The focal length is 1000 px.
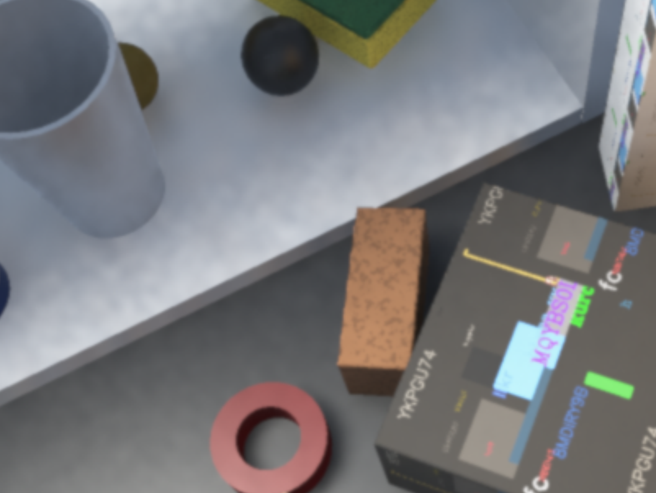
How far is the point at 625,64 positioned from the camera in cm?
45.8

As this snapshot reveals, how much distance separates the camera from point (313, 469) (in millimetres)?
466

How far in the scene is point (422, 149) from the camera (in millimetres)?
544

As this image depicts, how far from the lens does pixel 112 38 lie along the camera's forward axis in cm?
46.0

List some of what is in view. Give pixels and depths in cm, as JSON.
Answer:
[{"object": "ball", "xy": [280, 56], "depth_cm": 53.8}, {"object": "box", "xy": [566, 379], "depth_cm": 41.6}]

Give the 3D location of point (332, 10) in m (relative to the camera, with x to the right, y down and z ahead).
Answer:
(0.003, -0.127, 0.555)

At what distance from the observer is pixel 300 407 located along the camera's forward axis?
482 mm

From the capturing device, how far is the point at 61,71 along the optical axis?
518 millimetres

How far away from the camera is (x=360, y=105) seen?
563mm

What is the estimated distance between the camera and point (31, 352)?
521 millimetres

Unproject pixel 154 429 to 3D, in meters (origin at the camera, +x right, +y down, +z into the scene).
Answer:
(-0.088, 0.093, 0.508)
